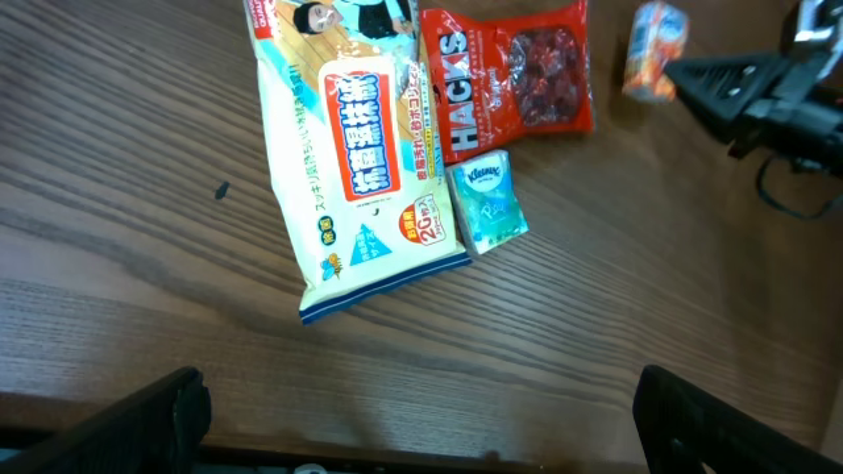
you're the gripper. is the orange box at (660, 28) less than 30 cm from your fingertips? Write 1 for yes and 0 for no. 0
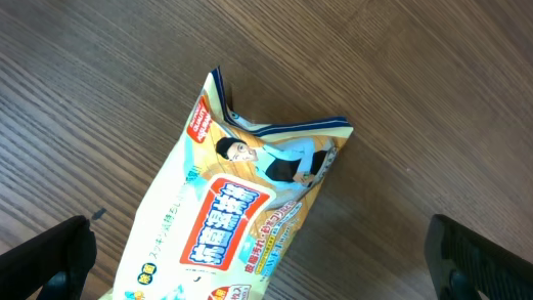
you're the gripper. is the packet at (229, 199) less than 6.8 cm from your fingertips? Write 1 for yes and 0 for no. 0
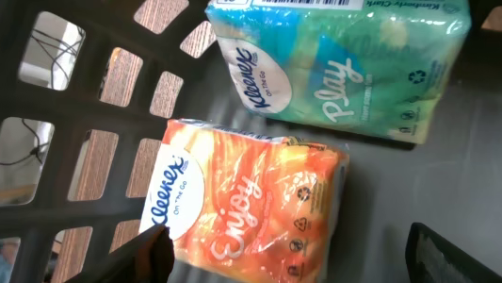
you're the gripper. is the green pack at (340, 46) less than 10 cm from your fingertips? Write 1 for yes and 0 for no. 1
